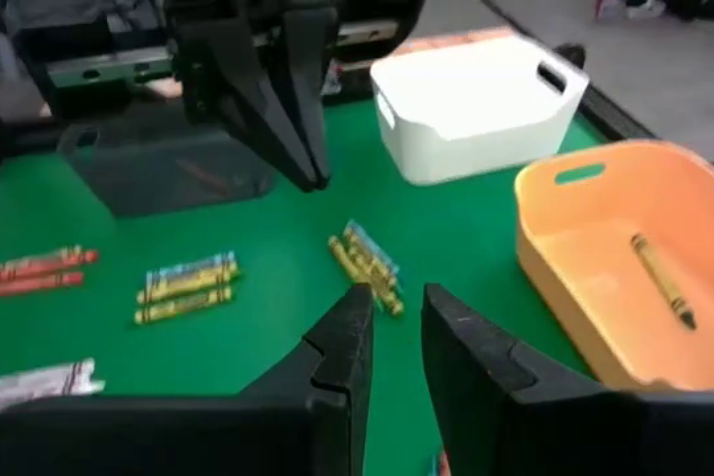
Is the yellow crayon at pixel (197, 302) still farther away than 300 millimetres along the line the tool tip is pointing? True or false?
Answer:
False.
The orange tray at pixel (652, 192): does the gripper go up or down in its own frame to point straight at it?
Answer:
Down.
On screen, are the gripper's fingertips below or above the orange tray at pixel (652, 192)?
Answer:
Below.
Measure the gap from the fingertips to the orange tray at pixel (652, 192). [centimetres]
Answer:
33.9 centimetres.
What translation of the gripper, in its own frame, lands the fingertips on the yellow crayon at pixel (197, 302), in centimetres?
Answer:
Left: 14.6 centimetres / down: 11.8 centimetres / forward: 21.7 centimetres.
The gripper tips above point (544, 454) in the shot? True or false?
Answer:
True.
